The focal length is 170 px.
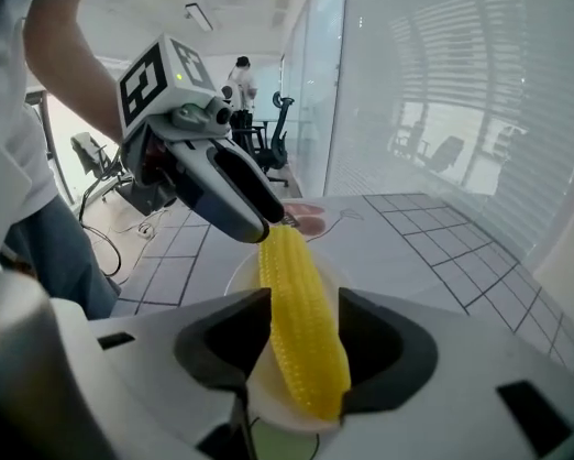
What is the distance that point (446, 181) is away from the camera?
301 millimetres

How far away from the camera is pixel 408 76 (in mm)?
304

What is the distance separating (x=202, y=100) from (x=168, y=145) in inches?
2.35

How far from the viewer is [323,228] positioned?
0.25 m

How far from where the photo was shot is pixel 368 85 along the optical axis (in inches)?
19.53

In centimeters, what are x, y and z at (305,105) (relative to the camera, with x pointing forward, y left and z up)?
(145.4, -17.0, 132.0)

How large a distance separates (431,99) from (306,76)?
1.61 metres

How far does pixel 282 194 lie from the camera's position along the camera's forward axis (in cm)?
199.2

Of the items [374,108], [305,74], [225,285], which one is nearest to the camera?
[225,285]

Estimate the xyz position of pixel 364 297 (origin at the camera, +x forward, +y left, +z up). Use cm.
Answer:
(7.9, -4.0, -3.6)

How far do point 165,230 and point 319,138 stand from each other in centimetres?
127.1

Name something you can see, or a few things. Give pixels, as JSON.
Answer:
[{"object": "cob", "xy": [299, 316]}]

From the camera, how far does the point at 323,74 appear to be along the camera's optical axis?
34.61 inches

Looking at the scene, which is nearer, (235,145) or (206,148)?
(206,148)

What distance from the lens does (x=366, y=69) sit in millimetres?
471

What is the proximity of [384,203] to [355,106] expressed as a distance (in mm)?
645

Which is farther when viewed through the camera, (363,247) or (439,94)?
(439,94)

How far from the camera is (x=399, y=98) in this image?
0.37 m
